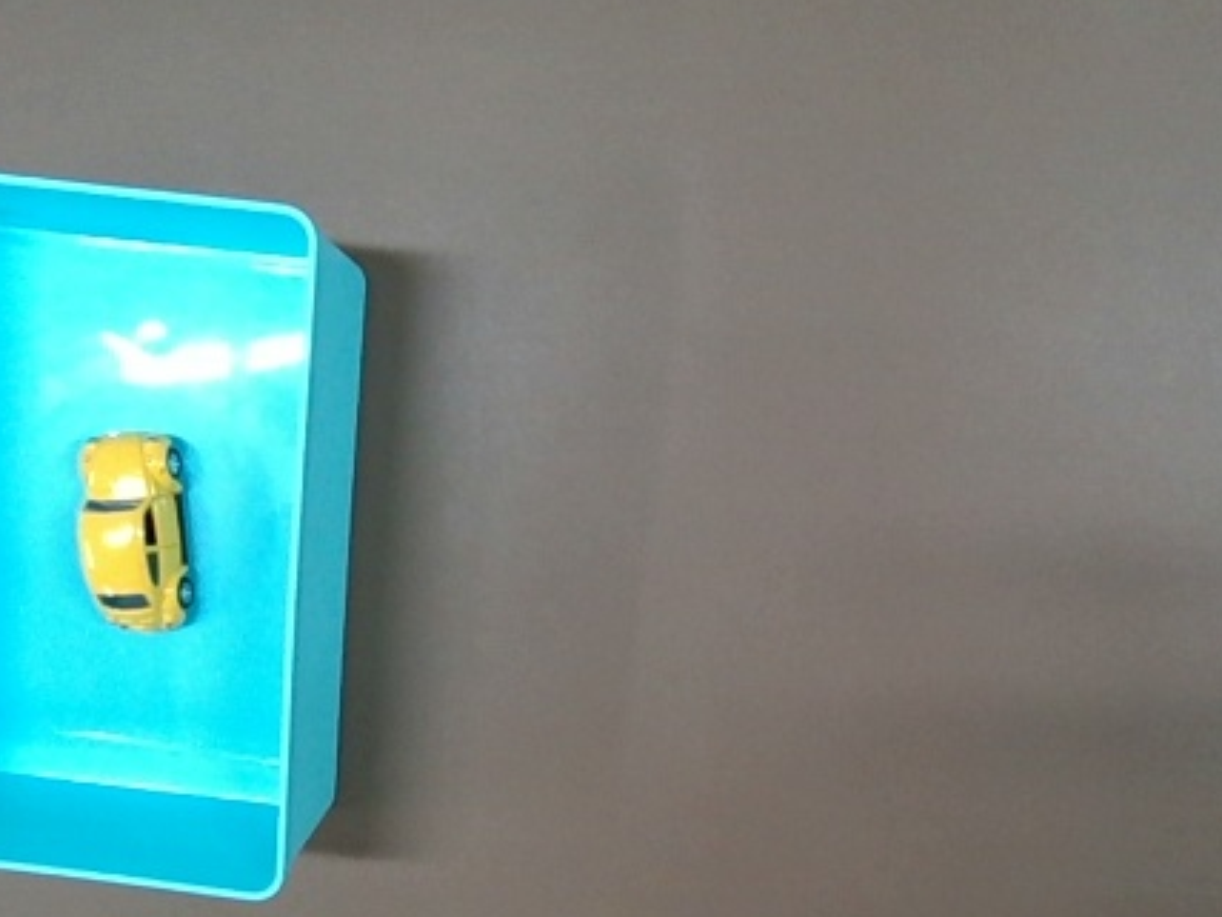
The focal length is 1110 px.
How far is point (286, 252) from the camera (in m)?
0.563
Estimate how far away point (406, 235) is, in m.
0.572
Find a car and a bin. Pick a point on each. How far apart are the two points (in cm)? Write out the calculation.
Car: pixel (135, 527), depth ~ 56.8 cm
Bin: pixel (324, 584), depth ~ 55.7 cm
Difference across the image ~ 10.6 cm
Depth difference = 56.8 - 55.7 = 1.1 cm
Straight-line distance = sqrt(difference across the image**2 + depth difference**2) = sqrt(10.6**2 + 1.1**2) = 10.7 cm
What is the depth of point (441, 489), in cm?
59.5
